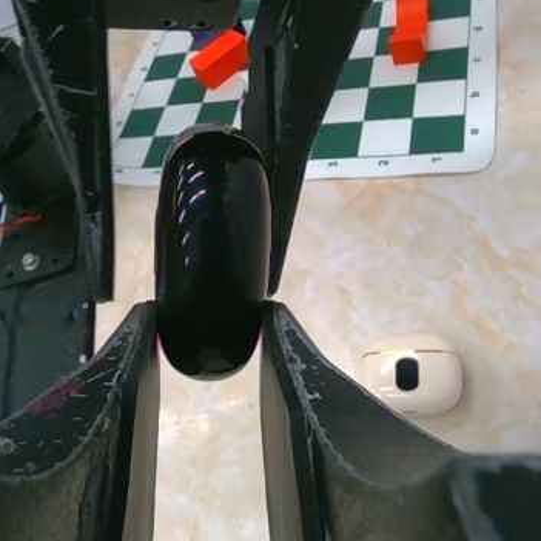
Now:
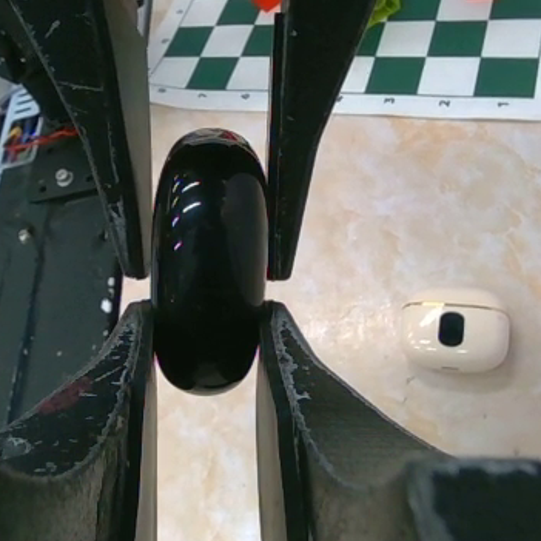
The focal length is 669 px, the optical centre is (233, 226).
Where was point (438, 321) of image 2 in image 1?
[395, 367]
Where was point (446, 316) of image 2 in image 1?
[401, 362]
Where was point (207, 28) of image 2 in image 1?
[158, 109]
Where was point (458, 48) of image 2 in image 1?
[391, 111]
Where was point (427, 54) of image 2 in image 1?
[364, 119]
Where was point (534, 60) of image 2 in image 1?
[460, 117]
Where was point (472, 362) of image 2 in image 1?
[430, 404]
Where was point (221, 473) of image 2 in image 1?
[202, 538]
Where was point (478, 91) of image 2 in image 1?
[413, 149]
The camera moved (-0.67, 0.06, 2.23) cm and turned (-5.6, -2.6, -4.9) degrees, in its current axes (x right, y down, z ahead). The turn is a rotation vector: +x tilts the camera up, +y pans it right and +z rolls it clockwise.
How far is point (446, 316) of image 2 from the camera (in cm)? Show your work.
Same point in image 1: (401, 362)
Lens distortion: small
With the camera's turn undone = (401, 362) rotated by (5.6, 2.6, 4.9) degrees = (421, 311)
Disparity in x = 421 - 446 = -25 px
Pixels from centre = 421 - 233 = 188 px
Depth = (focal length * move right - pixels from centre * move ahead) / disparity = (669 * (-0.67) - 188 * 2.23) / (-25) = (-448.23 - 419.24) / (-25) = -867.47 / (-25) = 34.7 cm
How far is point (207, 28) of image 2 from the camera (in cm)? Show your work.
Same point in image 1: (158, 109)
Lens distortion: small
With the camera's turn undone = (158, 109) rotated by (5.6, 2.6, 4.9) degrees = (201, 36)
Disparity in y = 36 - 28 = 8 px, too small to triangulate
Depth by eye ≈ 57.2 cm
